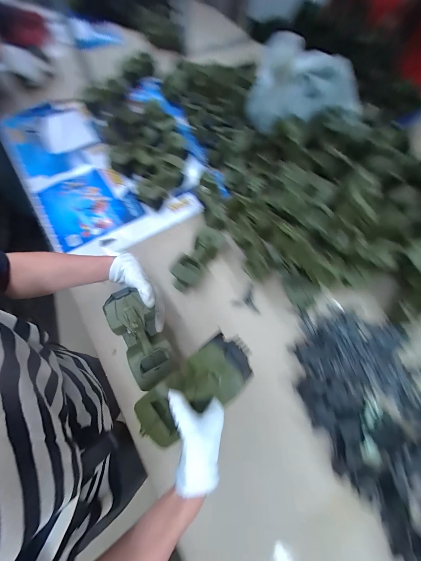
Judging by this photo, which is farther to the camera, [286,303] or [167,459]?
[286,303]

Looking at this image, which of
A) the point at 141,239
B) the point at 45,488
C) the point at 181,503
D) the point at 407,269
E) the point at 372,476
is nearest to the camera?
the point at 45,488

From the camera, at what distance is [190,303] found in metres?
0.572

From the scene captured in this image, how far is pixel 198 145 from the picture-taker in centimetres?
75.9

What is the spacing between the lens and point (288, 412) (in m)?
0.528

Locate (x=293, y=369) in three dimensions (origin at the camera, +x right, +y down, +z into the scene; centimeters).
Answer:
(20.4, 21.7, 53.9)

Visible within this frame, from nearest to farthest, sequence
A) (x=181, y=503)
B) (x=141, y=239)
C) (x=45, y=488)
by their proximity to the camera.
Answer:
(x=45, y=488), (x=181, y=503), (x=141, y=239)

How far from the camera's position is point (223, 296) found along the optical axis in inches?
22.78

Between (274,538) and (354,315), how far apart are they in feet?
1.605

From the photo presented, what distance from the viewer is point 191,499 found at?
27.2 cm

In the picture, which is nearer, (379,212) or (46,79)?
(379,212)

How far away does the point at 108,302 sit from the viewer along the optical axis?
38.5 cm

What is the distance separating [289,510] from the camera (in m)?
0.440

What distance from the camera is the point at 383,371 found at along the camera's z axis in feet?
1.690

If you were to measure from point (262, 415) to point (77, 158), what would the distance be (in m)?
0.957

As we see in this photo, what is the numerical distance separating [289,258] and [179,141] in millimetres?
507

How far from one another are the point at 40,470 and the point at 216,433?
0.208 meters

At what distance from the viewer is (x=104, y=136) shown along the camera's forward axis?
29.11 inches

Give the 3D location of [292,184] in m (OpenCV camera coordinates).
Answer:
(0.218, -0.254, 0.584)

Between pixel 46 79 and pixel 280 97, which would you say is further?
pixel 46 79

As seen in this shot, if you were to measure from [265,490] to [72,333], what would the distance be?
2.017 ft

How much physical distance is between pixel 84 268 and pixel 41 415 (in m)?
0.260

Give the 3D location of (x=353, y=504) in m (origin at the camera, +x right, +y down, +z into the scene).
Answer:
(0.276, 0.433, 0.425)
